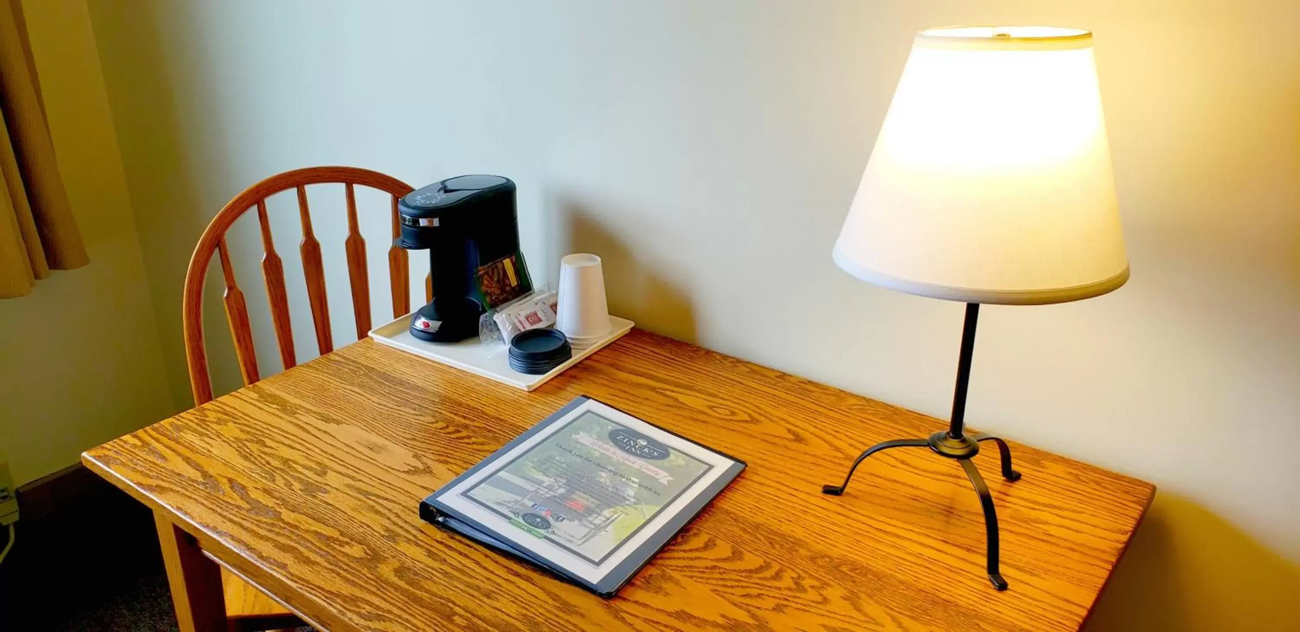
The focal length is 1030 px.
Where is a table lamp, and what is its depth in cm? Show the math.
Pixel: (987, 198)
Opposite edges: (991, 580), (1010, 26)
Apparent span = √((1010 − 991)² + (580 − 26)²) = 554 px
Real span ≈ 51.9 cm
Distance = focal length × real span / apparent span = 1030 × 51.9 / 554 = 96.5 cm
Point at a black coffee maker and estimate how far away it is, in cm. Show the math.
Pixel: (464, 251)
Opposite edges: (459, 340), (468, 176)
Apparent span = √((468 − 459)² + (340 − 176)²) = 164 px
Real span ≈ 24.2 cm
Distance = focal length × real span / apparent span = 1030 × 24.2 / 164 = 152.0 cm
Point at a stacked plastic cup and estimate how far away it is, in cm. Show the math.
Pixel: (583, 301)
Opposite edges: (580, 252), (585, 347)
Apparent span = √((585 − 580)² + (347 − 252)²) = 95 px
Real span ≈ 13.8 cm
Distance = focal length × real span / apparent span = 1030 × 13.8 / 95 = 149.6 cm
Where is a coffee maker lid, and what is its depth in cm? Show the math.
Pixel: (451, 193)
Opposite edges: (399, 207), (508, 178)
Apparent span = √((508 − 399)² + (207 − 178)²) = 113 px
Real span ≈ 16.5 cm
Distance = focal length × real span / apparent span = 1030 × 16.5 / 113 = 150.4 cm
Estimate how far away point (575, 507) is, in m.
1.136
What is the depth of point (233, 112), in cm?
198.5
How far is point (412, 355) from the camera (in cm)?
149.7
